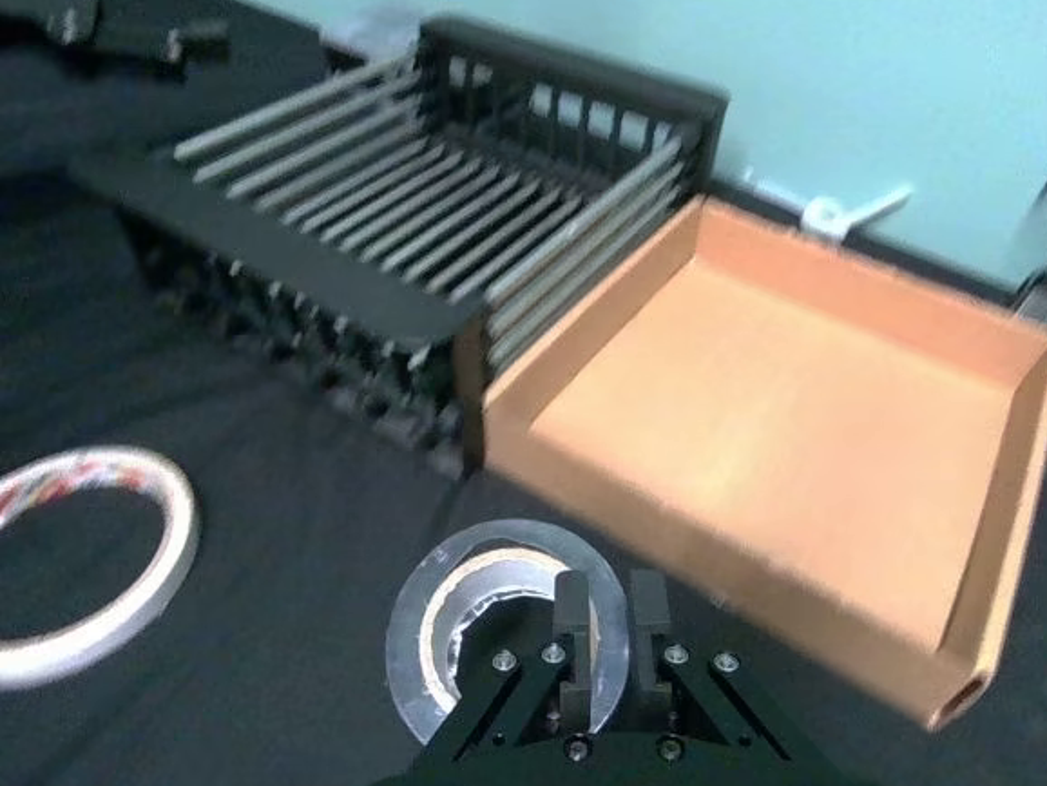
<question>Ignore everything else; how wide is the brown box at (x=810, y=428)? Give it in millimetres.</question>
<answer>about 204 millimetres</answer>
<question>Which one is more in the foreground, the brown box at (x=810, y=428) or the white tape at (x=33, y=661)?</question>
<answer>the white tape</answer>
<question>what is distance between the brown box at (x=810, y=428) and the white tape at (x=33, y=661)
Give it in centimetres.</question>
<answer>about 31.5 centimetres</answer>
